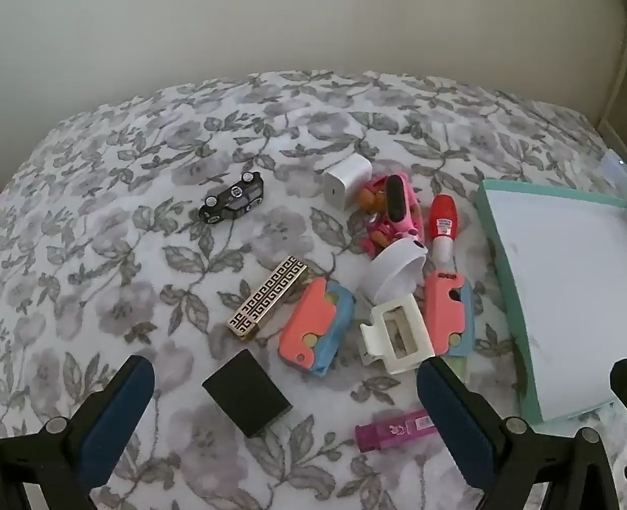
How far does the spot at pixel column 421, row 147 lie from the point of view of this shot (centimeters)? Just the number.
35.5
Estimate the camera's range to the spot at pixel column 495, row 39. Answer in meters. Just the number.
0.409
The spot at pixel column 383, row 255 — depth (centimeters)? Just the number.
22.4
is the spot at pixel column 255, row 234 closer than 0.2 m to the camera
no
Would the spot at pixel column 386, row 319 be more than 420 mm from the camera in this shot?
no
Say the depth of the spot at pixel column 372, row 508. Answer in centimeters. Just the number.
16.2
